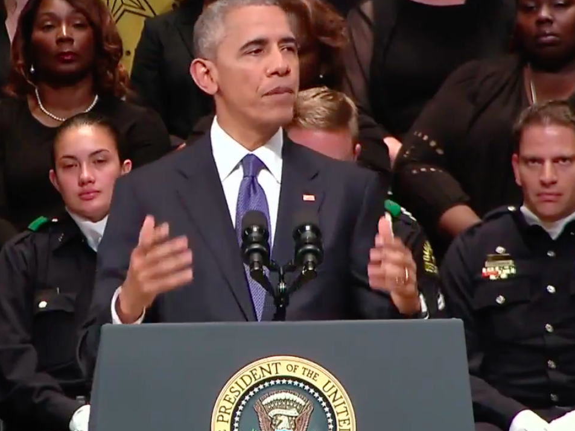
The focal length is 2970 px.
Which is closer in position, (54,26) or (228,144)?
(228,144)

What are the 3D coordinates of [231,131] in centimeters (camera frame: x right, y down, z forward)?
(-14, -21, 732)

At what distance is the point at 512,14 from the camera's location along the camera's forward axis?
11132 millimetres

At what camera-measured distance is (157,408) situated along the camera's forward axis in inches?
211

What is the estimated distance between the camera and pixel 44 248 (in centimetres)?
953

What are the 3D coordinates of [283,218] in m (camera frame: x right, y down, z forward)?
(-0.01, 0.01, 6.93)

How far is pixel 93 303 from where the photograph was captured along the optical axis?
690 cm

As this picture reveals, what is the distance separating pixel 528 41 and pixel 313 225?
435cm

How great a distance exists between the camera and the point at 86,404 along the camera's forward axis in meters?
8.81

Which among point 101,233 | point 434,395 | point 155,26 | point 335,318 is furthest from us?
point 155,26

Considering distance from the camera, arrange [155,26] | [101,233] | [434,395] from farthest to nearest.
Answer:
1. [155,26]
2. [101,233]
3. [434,395]

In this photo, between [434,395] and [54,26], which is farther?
[54,26]

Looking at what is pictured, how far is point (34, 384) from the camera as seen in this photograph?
893cm

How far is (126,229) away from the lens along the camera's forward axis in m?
6.98

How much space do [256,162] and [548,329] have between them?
7.29 ft

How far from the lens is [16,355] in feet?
29.9

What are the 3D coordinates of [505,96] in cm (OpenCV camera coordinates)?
(76, -42, 1035)

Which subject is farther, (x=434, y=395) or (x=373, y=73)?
(x=373, y=73)

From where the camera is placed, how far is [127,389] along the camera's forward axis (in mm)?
5375

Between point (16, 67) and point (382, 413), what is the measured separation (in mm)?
5378

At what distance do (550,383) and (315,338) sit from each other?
3.74m

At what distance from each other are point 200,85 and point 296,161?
0.49 meters

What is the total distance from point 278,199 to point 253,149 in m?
0.27
